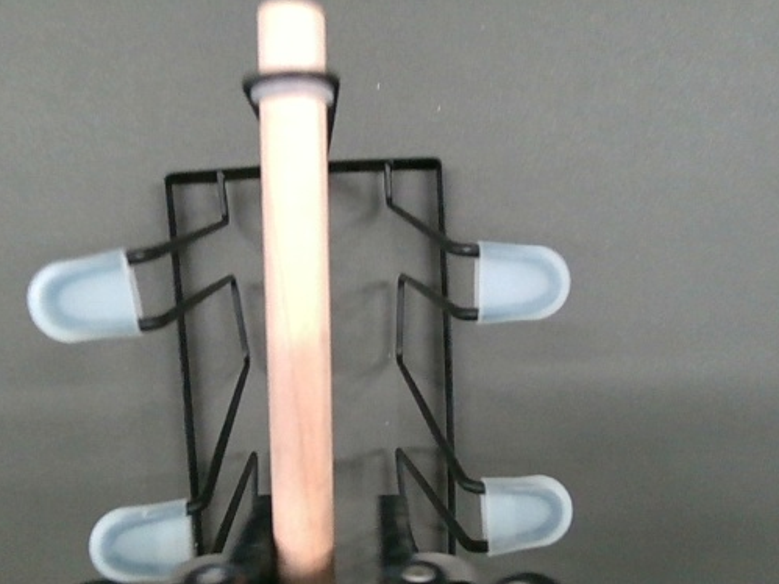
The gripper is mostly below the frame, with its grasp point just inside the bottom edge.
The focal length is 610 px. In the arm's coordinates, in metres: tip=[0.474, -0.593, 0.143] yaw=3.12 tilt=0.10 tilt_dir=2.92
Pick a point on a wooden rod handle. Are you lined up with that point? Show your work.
Wooden rod handle: pixel (291, 24)
Spot straight below the gripper: (332, 557)
Gap right in the image ≈ -0.007 m
Gap up in the image ≈ 0.127 m
Image right, in the arm's axes = (cos(yaw), sin(yaw)) = (cos(3.12), sin(3.12)) = (-1.000, 0.022)
Image up, in the arm's axes = (-sin(yaw), cos(yaw)) = (-0.022, -1.000)
Move = gap right × image right + gap up × image up = -0.007 × (-1.000, 0.022) + 0.127 × (-0.022, -1.000) = (0.004, -0.127) m
Goal = tip + move = (0.474, -0.593) + (0.004, -0.127) = (0.478, -0.720) m
Distance to move = √(0.004² + (-0.127)²) = 0.127 m
Lined up (within 0.02 m)? 0.127 ≥ 0.02, so no
